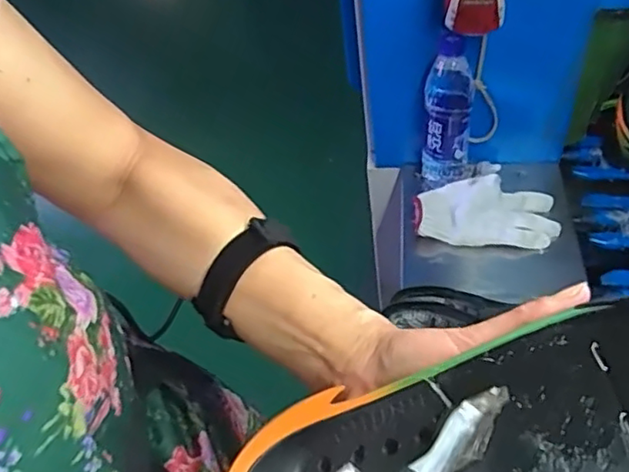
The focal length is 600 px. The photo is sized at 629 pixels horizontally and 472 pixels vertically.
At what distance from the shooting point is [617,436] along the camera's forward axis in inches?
9.02

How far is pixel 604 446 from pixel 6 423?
217mm

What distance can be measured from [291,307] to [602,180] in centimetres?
70.2

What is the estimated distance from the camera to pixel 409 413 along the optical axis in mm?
274

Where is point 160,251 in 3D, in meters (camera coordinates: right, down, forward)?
(-0.092, 0.010, 0.388)

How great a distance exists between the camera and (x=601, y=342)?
0.243 m

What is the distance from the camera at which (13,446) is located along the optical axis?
21.0cm

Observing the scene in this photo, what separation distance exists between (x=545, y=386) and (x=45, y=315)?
199 millimetres

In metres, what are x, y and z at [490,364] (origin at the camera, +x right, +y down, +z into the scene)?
(0.080, 0.058, 0.262)

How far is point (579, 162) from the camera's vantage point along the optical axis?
88.5 cm

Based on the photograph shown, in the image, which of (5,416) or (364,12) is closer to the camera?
(5,416)

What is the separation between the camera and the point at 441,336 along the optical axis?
0.284m

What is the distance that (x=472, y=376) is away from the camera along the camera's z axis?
0.866 ft

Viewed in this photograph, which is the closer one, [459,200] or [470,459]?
[470,459]

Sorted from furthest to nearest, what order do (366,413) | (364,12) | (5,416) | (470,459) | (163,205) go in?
(364,12) > (163,205) > (366,413) > (470,459) > (5,416)

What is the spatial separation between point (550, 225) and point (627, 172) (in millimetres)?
216

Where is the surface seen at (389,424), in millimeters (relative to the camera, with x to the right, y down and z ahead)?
(36, 88, 277)

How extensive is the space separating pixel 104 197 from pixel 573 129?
0.720 m

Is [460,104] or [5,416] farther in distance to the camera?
[460,104]

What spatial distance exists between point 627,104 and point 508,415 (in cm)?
72.1

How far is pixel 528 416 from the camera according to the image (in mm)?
249

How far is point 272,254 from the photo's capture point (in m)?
0.358

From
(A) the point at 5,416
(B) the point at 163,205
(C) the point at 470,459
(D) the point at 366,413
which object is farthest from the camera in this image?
(B) the point at 163,205
